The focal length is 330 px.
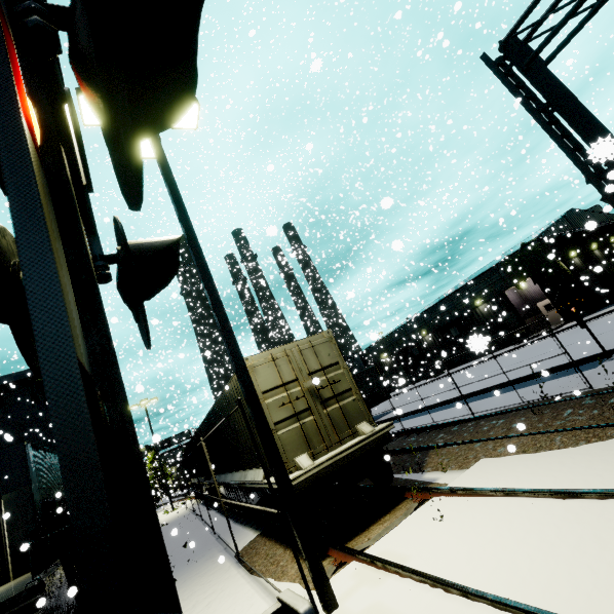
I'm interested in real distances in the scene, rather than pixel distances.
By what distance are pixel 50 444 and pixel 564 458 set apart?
35071 mm

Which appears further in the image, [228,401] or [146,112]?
[228,401]

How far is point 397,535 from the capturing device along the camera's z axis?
566cm

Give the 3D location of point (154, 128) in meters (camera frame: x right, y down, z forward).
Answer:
(-0.54, -0.63, 1.14)

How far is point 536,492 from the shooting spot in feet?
15.8

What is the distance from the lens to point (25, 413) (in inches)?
1090

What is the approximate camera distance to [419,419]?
18875 mm

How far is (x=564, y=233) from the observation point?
28543 millimetres

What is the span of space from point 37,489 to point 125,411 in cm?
1935

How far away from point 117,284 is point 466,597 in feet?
15.0

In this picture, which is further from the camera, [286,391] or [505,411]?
[505,411]

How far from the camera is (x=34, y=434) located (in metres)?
27.3

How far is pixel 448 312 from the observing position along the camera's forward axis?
40.4 m

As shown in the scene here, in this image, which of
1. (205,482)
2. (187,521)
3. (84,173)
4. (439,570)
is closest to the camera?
(84,173)

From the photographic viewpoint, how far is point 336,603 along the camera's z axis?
446 cm

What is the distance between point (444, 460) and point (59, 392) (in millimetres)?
9475

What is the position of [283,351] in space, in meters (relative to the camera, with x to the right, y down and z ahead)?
(-0.58, 1.09, 8.04)

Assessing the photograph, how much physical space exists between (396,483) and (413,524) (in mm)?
3061

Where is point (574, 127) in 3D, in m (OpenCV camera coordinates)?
(6.48, -4.36, 8.05)

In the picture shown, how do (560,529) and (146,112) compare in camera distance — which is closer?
(146,112)

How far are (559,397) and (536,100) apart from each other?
8003 millimetres

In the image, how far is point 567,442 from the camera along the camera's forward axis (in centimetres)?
616

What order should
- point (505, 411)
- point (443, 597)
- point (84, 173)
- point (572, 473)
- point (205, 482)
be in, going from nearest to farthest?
point (84, 173) → point (443, 597) → point (572, 473) → point (505, 411) → point (205, 482)
